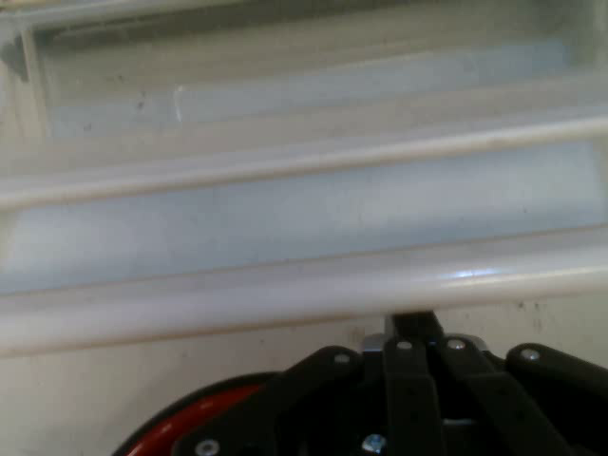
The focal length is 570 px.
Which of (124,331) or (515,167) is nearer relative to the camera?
(124,331)

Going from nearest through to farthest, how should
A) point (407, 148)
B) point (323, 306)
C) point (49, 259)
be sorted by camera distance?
point (407, 148) → point (323, 306) → point (49, 259)

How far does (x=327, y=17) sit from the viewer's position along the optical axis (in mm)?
400

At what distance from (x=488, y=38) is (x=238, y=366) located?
0.262 metres

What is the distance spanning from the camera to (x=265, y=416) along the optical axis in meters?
0.111

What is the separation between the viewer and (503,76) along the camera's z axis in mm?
367

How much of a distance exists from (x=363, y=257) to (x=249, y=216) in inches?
6.55

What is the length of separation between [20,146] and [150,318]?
25.5 centimetres

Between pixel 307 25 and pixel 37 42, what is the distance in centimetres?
19.4

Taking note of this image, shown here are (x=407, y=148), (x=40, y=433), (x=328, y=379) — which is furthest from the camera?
(x=40, y=433)

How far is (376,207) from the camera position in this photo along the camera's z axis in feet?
1.097

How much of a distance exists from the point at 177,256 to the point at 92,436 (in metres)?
0.102

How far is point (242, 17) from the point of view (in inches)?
16.06

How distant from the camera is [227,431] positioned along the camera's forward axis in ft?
0.348

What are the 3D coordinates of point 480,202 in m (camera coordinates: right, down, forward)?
(0.100, -0.014, 0.329)

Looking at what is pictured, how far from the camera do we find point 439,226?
1.064ft

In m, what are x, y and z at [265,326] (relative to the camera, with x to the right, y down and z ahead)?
(-0.012, 0.031, 0.182)

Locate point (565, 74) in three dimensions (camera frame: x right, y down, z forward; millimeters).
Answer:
(162, -95, 361)

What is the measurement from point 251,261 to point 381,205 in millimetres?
82

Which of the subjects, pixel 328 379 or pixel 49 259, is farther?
pixel 49 259

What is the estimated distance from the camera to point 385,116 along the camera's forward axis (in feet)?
1.169

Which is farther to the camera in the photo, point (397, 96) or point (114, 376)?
point (397, 96)

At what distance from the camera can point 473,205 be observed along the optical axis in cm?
32.9
